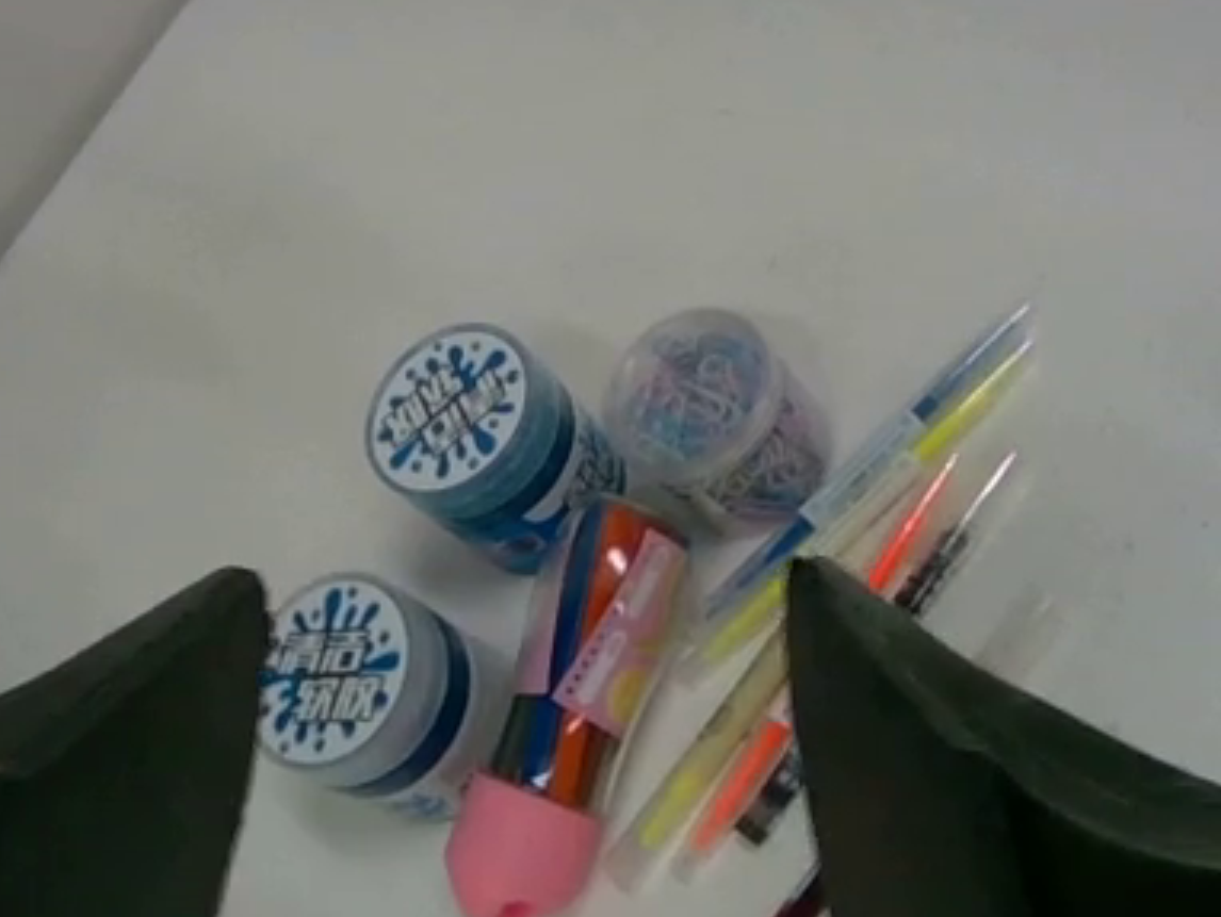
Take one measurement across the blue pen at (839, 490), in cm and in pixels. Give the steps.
True span ≈ 14.6 cm
Endpoints: (701, 626), (1029, 307)
Span in the image = √((1029 − 701)² + (626 − 307)²) = 458 px
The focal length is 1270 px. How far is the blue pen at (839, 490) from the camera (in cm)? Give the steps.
Distance from the camera = focal length × true span / span in the image = 1270 × 14.6 / 458 = 40.5 cm
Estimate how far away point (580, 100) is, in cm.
54.6
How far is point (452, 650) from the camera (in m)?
0.39
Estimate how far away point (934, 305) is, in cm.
42.1
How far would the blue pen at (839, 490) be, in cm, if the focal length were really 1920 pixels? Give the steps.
Distance from the camera = focal length × true span / span in the image = 1920 × 14.6 / 458 = 61.2 cm
